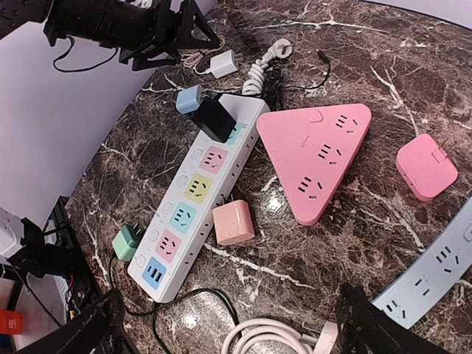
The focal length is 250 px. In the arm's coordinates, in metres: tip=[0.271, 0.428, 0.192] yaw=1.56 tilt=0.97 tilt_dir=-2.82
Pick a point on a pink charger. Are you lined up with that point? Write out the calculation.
Pink charger: at (425, 166)
Spot straight below the gripper: (305, 293)
Gap right in the image ≈ 0.149 m
Gap up in the image ≈ 0.107 m
Image right, in the arm's axes = (cos(yaw), sin(yaw)) = (cos(1.56), sin(1.56)) = (0.011, 1.000)
Image up, in the arm's axes = (-sin(yaw), cos(yaw)) = (-1.000, 0.011)
Move = gap right · image right + gap up · image up = 0.149 · (0.011, 1.000) + 0.107 · (-1.000, 0.011) = (-0.105, 0.150) m
New position = tip + move = (0.271, 0.428) + (-0.105, 0.150) = (0.166, 0.578) m
Length of the move = √((-0.105)² + 0.150²) = 0.183 m
Lined up (within 0.02 m)? 0.183 ≥ 0.02, so no
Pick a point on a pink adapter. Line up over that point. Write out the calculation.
Pink adapter: at (312, 144)
Spot straight below the gripper: (305, 293)
Gap right in the image ≈ 0.030 m
Gap up in the image ≈ 0.150 m
Image right, in the arm's axes = (cos(yaw), sin(yaw)) = (cos(1.56), sin(1.56)) = (0.011, 1.000)
Image up, in the arm's axes = (-sin(yaw), cos(yaw)) = (-1.000, 0.011)
Move = gap right · image right + gap up · image up = 0.030 · (0.011, 1.000) + 0.150 · (-1.000, 0.011) = (-0.150, 0.032) m
New position = tip + move = (0.271, 0.428) + (-0.150, 0.032) = (0.121, 0.460) m
Length of the move = √((-0.150)² + 0.032²) = 0.153 m
Lined up to begin with (within 0.02 m)? 0.153 ≥ 0.02, so no
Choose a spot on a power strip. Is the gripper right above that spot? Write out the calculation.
Power strip: at (181, 225)
Spot straight below the gripper: (305, 293)
Gap right in the image ≈ -0.142 m
Gap up in the image ≈ 0.087 m
Image right, in the arm's axes = (cos(yaw), sin(yaw)) = (cos(1.56), sin(1.56)) = (0.011, 1.000)
Image up, in the arm's axes = (-sin(yaw), cos(yaw)) = (-1.000, 0.011)
Move = gap right · image right + gap up · image up = -0.142 · (0.011, 1.000) + 0.087 · (-1.000, 0.011) = (-0.089, -0.141) m
New position = tip + move = (0.271, 0.428) + (-0.089, -0.141) = (0.182, 0.287) m
Length of the move = √((-0.089)² + (-0.141)²) = 0.167 m
Lined up (within 0.02 m)? 0.167 ≥ 0.02, so no
